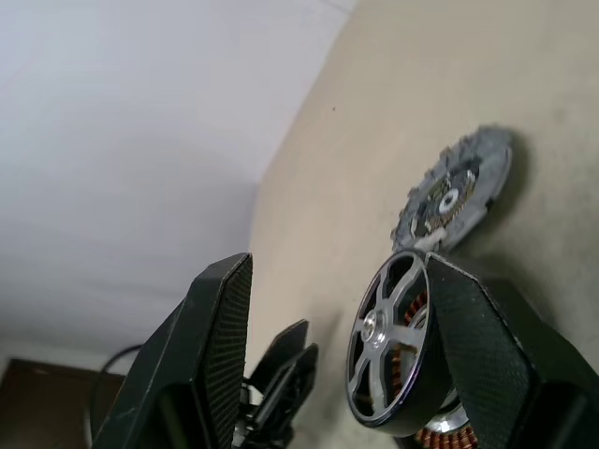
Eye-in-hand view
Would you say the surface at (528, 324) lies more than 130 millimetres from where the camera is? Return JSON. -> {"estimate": false}
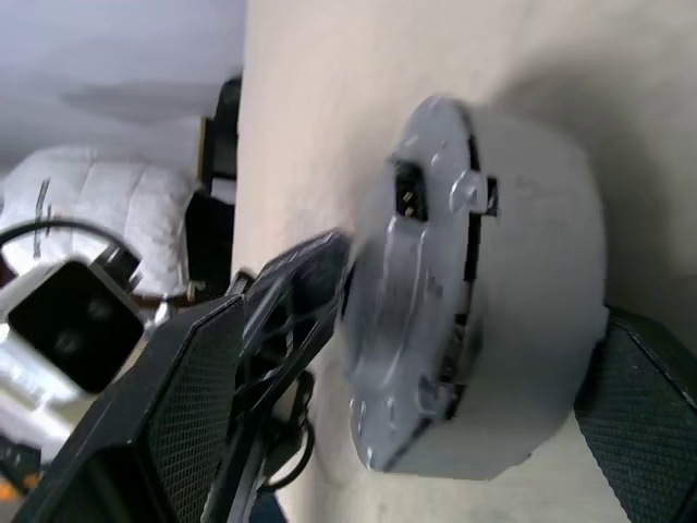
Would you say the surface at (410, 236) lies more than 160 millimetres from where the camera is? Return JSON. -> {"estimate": false}
